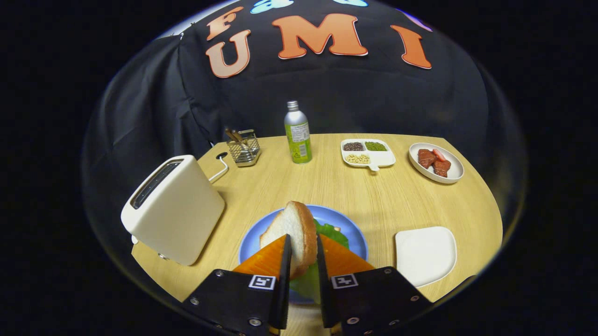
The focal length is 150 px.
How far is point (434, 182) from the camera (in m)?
0.306
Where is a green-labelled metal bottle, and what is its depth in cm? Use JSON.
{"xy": [295, 119], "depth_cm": 37.5}
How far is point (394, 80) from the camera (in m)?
0.428
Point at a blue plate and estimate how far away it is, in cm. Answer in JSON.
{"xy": [327, 216], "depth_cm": 27.1}
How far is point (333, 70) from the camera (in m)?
0.475
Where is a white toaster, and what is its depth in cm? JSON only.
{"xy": [183, 213], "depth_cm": 20.1}
